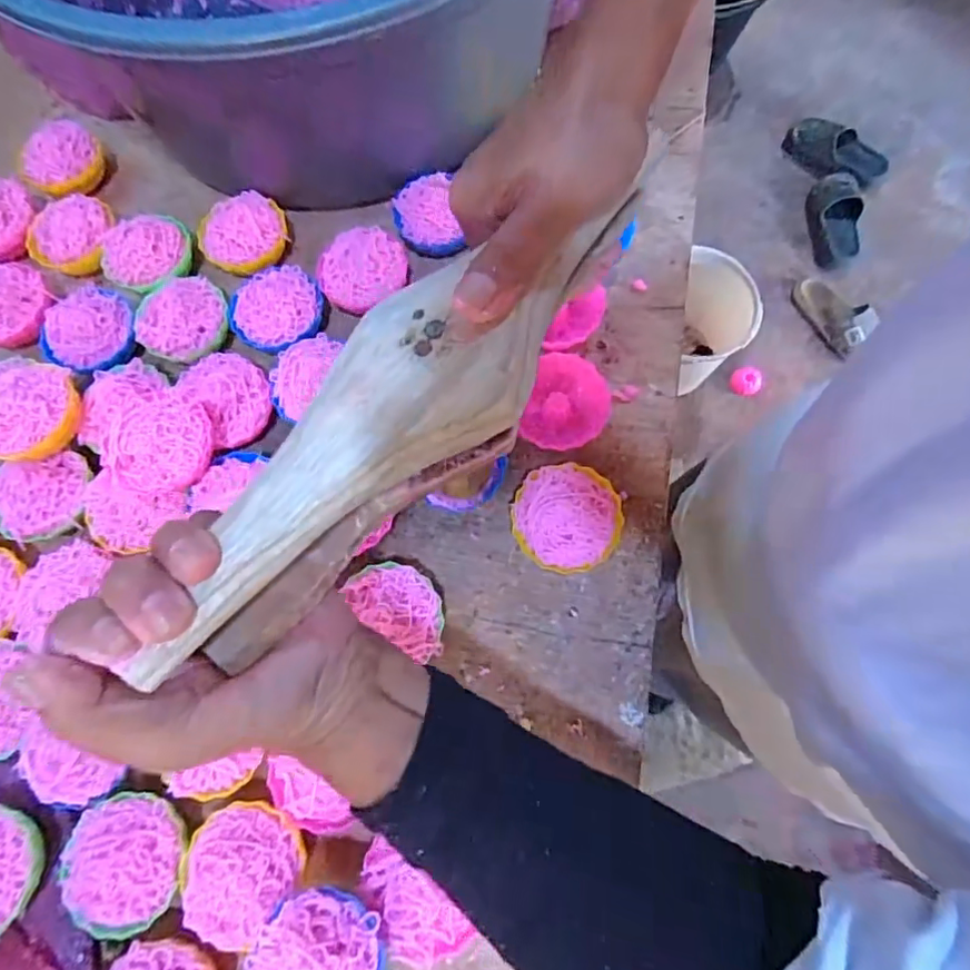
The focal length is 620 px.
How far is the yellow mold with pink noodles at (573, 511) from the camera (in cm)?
35.7
